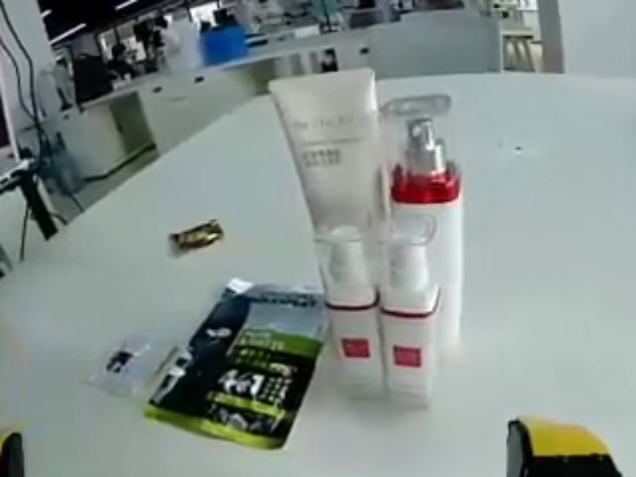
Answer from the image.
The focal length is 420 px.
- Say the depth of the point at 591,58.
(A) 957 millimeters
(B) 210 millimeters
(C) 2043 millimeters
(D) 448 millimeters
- C
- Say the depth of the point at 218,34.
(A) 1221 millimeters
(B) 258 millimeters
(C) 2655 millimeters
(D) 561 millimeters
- C
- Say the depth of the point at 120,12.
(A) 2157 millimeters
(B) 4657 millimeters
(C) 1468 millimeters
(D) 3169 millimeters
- B
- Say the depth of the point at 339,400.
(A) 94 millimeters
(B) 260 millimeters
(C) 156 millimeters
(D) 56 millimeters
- B
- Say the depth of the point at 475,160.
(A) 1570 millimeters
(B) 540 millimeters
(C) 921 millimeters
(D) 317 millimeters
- B
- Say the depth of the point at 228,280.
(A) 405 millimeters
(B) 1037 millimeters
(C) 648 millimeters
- A
